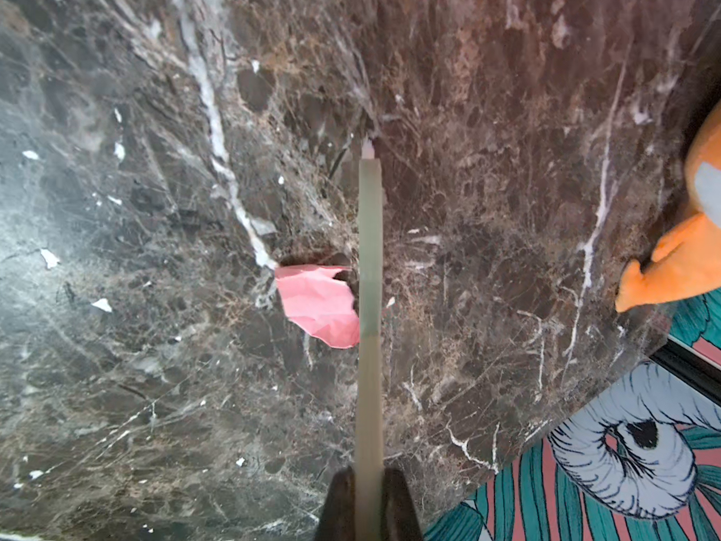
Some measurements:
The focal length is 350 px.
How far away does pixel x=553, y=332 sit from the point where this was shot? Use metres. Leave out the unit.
0.354
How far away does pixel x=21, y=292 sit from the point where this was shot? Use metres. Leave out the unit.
0.157
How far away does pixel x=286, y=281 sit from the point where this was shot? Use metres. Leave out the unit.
0.206
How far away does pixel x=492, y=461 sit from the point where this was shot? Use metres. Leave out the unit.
0.439
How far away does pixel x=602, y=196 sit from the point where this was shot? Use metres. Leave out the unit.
0.287
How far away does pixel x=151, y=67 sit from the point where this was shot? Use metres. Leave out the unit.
0.142
